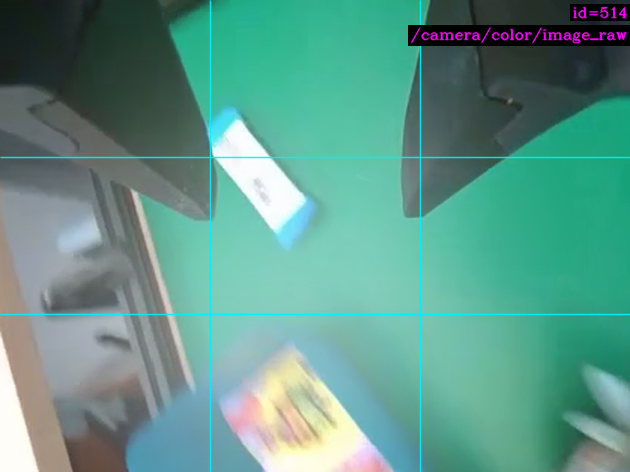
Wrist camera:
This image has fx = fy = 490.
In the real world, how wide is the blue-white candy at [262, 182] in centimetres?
Approximately 2.9 cm.

